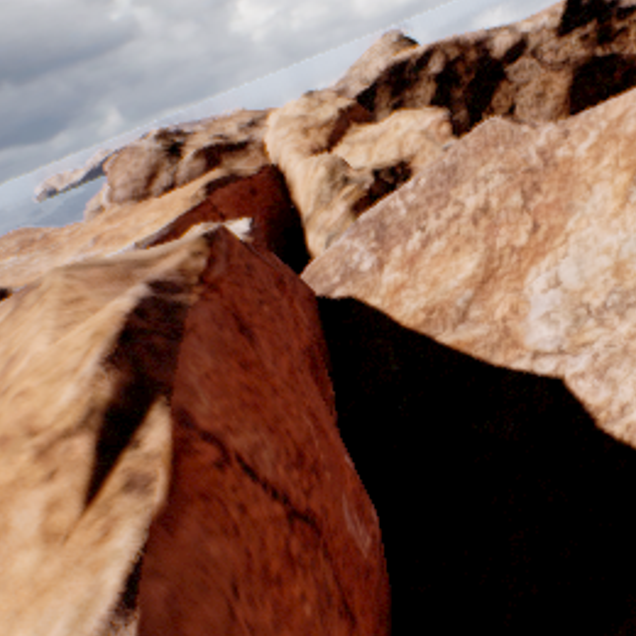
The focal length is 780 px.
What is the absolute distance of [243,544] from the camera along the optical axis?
545 cm

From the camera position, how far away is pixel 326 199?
36034mm

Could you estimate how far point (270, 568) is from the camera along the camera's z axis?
5717 millimetres

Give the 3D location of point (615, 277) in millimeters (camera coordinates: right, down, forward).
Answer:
(7548, -1047, 18890)

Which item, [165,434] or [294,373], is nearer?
[165,434]

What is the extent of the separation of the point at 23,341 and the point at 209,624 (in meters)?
3.90

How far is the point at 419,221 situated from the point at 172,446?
21.0 m

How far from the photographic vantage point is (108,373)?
6.17m

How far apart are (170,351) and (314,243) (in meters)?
28.9

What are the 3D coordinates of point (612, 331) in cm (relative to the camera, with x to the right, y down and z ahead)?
(710, 31, 1791)

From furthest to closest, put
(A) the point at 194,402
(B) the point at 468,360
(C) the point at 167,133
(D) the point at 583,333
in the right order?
(C) the point at 167,133 > (B) the point at 468,360 > (D) the point at 583,333 > (A) the point at 194,402

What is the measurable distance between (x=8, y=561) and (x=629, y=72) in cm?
4918

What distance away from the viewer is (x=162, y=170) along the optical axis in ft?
182

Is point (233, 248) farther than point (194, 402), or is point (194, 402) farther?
point (233, 248)

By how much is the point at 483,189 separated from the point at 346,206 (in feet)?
35.1

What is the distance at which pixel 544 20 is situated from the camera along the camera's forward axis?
48487 mm

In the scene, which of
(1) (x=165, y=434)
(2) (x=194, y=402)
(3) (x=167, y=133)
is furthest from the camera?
(3) (x=167, y=133)

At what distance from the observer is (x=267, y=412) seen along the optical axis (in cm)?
734

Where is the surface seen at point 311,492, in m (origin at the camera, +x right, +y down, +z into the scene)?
(-0.02, 1.60, 7.29)

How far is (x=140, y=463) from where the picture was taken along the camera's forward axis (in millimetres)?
5404

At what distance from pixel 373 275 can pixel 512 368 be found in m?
7.42

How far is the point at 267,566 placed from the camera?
570 cm

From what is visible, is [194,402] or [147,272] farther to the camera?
[147,272]
